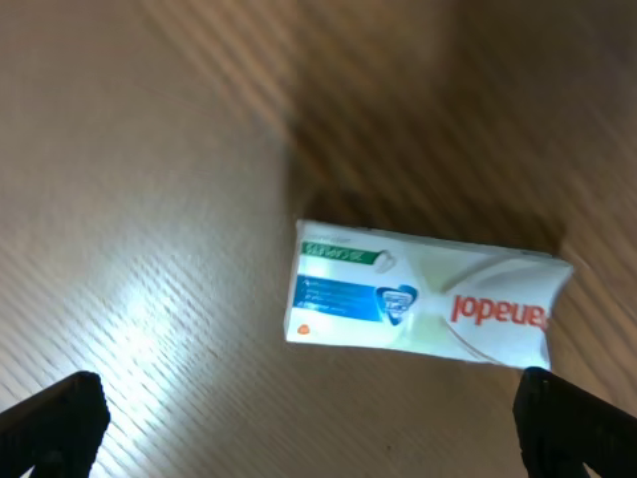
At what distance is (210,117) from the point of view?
191 millimetres

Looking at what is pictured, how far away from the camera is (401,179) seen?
0.662 feet

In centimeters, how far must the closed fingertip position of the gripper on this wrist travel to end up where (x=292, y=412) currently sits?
13.3

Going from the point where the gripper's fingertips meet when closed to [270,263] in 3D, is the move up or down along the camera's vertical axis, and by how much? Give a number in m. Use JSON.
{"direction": "up", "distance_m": 0.022}

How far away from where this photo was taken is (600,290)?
8.59 inches

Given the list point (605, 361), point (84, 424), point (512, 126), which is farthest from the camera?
point (605, 361)

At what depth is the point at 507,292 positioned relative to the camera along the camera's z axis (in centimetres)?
18.3

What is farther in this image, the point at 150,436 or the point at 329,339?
the point at 150,436

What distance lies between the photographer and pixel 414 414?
8.74 inches

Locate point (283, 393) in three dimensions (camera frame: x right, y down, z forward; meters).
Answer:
(-0.018, 0.077, 0.215)

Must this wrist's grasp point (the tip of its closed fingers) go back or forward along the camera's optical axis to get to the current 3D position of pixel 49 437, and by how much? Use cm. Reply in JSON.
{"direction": "back", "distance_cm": 2.1}

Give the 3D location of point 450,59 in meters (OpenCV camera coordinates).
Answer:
(0.059, -0.081, 0.195)

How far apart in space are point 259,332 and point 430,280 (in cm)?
8.5

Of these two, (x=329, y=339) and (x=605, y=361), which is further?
(x=605, y=361)

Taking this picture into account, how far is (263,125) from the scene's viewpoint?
0.193 meters

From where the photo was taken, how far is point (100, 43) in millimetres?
182

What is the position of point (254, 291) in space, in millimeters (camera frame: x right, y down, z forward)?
(-31, 25, 205)

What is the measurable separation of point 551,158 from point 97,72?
0.210m

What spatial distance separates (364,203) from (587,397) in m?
0.135

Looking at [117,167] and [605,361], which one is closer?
[117,167]

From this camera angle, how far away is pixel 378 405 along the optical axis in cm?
22.0

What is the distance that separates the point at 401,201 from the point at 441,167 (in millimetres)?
24

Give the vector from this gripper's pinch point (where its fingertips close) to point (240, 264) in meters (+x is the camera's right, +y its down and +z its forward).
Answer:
(-0.032, -0.022, 0.108)

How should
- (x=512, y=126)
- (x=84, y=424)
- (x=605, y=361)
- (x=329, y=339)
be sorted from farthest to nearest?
(x=605, y=361) > (x=512, y=126) > (x=329, y=339) > (x=84, y=424)

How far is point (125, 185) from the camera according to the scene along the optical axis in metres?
0.193

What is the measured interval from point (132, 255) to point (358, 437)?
14.5cm

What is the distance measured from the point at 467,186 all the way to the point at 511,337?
7.0 cm
